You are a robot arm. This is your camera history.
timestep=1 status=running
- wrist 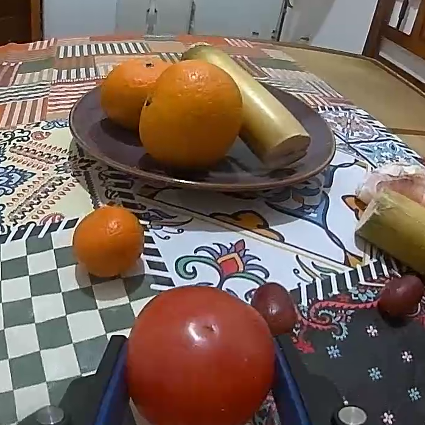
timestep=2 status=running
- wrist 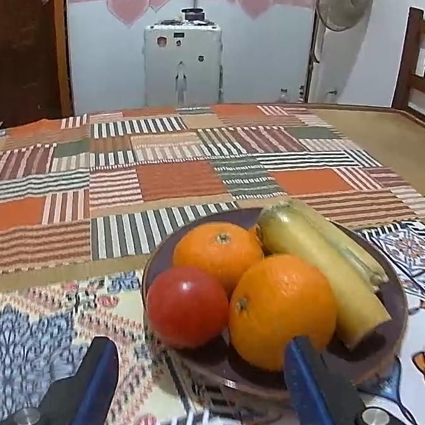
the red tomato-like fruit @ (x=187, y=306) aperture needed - 5 cm.
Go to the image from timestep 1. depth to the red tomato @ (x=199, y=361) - 9 cm.
